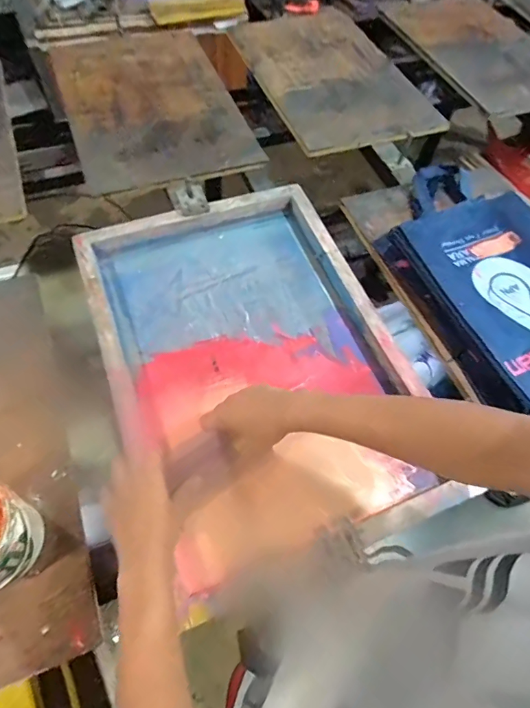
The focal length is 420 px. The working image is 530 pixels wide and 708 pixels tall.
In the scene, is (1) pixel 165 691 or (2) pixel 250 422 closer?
(1) pixel 165 691

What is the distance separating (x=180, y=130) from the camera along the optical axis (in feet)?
3.316

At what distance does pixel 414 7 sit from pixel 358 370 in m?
1.430

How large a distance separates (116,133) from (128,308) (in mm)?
514

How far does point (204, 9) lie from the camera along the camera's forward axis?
1.962 metres

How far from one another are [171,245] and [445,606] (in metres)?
0.700

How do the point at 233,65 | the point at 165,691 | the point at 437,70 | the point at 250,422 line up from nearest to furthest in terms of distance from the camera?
1. the point at 165,691
2. the point at 250,422
3. the point at 437,70
4. the point at 233,65

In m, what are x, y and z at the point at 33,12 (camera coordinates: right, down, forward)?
(-0.912, -1.342, 1.640)

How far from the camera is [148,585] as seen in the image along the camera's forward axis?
0.411 meters

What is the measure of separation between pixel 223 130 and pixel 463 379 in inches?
31.09

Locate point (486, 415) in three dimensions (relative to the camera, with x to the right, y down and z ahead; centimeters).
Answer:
(20.2, 5.6, 38.0)

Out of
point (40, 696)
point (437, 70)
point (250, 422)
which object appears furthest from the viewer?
point (437, 70)

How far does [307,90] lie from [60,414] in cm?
98.9

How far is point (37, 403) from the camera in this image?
0.658 metres

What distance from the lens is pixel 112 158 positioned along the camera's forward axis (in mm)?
930

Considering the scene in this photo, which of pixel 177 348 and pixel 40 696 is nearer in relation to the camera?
pixel 177 348

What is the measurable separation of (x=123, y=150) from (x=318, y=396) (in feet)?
2.667

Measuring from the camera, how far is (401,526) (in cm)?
55.2

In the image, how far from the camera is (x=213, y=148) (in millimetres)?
989

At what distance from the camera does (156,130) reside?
1.006m

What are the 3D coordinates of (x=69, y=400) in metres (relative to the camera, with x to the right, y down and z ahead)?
(-0.314, 0.075, 0.670)

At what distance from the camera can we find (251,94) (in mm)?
1386

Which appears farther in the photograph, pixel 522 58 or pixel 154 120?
pixel 522 58
